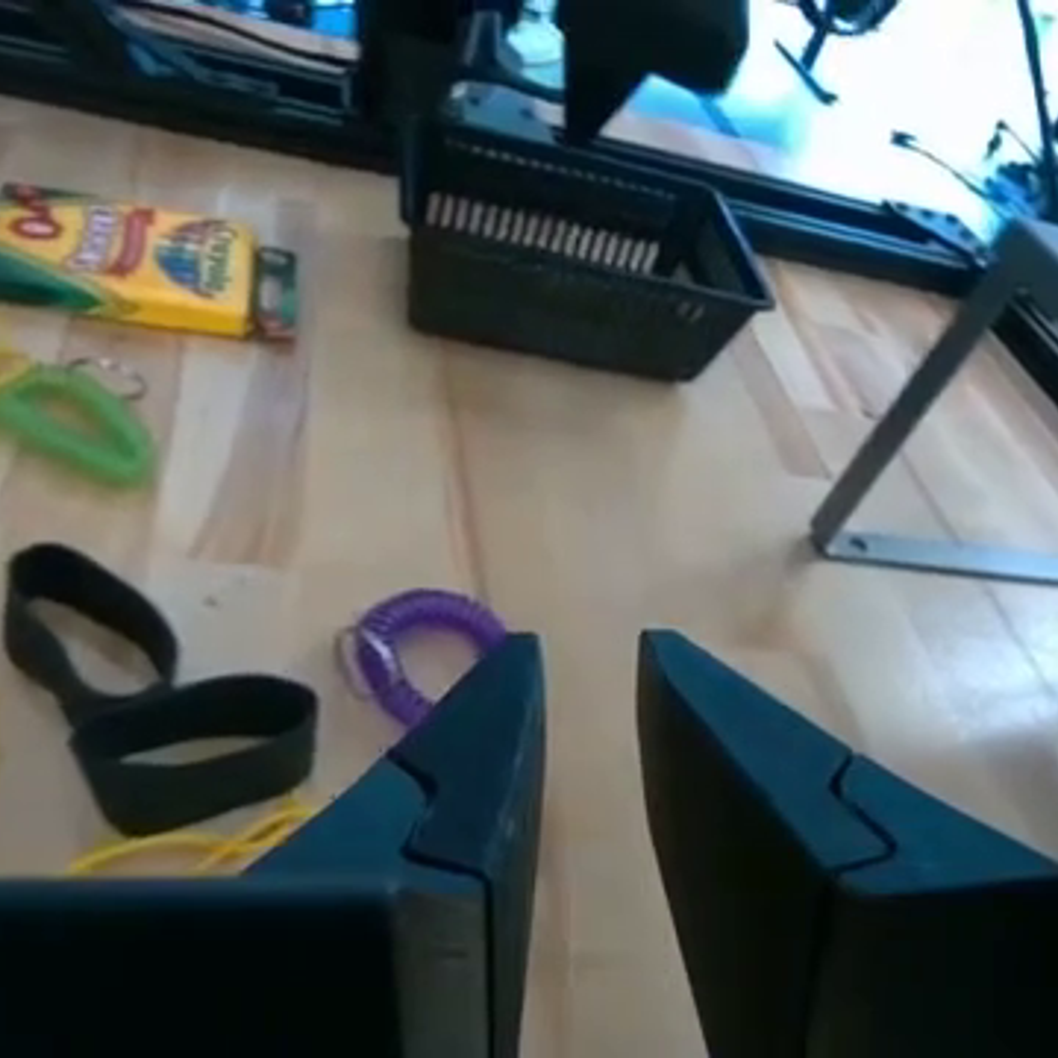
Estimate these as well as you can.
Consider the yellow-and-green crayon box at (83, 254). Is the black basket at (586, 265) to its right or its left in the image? right
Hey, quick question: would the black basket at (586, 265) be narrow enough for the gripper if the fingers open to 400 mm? yep
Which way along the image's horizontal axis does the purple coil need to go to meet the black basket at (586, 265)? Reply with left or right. right
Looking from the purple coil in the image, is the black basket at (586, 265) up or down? up
